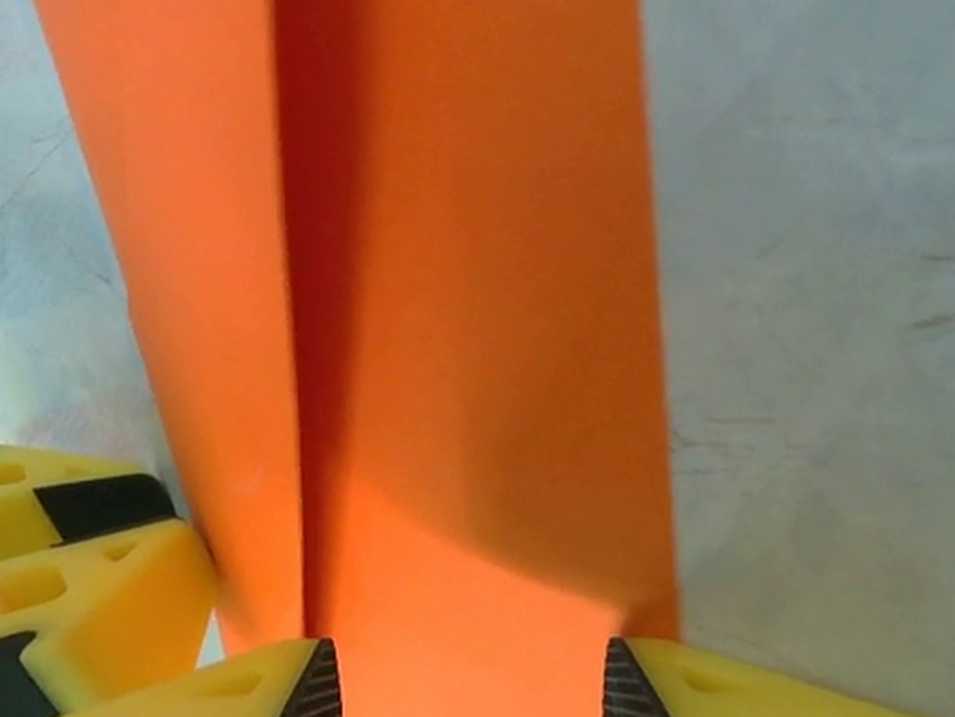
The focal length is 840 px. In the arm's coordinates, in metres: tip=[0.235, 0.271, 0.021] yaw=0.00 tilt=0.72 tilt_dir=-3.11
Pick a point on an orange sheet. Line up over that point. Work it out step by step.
Orange sheet: pixel (437, 335)
Going straight down, the gripper lands at: (528, 628)
Gap right in the image ≈ -0.013 m
Gap up in the image ≈ 0.035 m
Image right, in the arm's axes = (cos(yaw), sin(yaw)) = (cos(0.00), sin(0.00)) = (1.000, 0.000)
Image up, in the arm's axes = (-sin(yaw), cos(yaw)) = (0.000, 1.000)
Move = gap right × image right + gap up × image up = -0.013 × (1.000, 0.000) + 0.035 × (0.000, 1.000) = (-0.013, 0.035) m
New position = tip + move = (0.235, 0.271) + (-0.013, 0.035) = (0.222, 0.306) m
Distance to move = √((-0.013)² + 0.035²) = 0.037 m
Lined up to begin with (within 0.02 m)? 0.037 ≥ 0.02, so no
